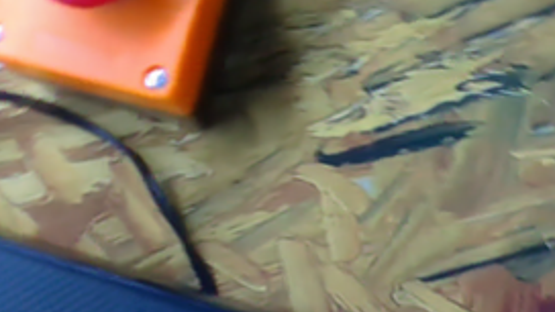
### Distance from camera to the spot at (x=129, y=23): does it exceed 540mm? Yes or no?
No

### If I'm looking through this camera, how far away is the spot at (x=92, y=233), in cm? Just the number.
37.7

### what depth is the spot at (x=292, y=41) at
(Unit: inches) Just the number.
14.9

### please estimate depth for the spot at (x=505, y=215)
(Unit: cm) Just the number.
35.8

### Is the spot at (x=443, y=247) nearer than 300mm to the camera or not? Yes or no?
No

